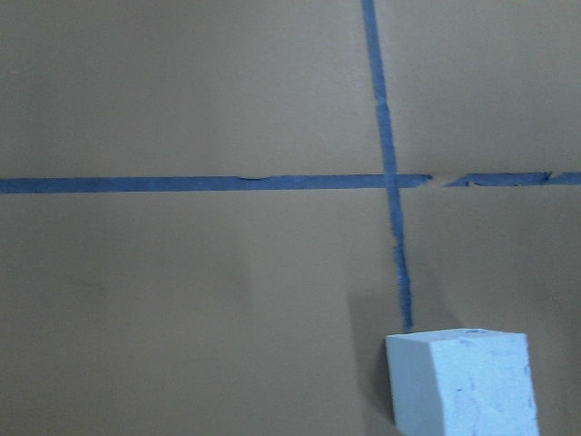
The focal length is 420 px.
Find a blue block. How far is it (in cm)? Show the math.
Location: (460, 381)
Endpoints: (391, 382), (531, 382)
Size in the image = 531 − 391 = 140 px
Real size ≈ 7.9 cm
Depth = focal length × real size / size in the image = 420 × 7.9 / 140 = 23.7 cm
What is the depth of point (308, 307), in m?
0.282
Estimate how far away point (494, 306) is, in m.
0.300
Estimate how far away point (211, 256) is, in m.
0.280
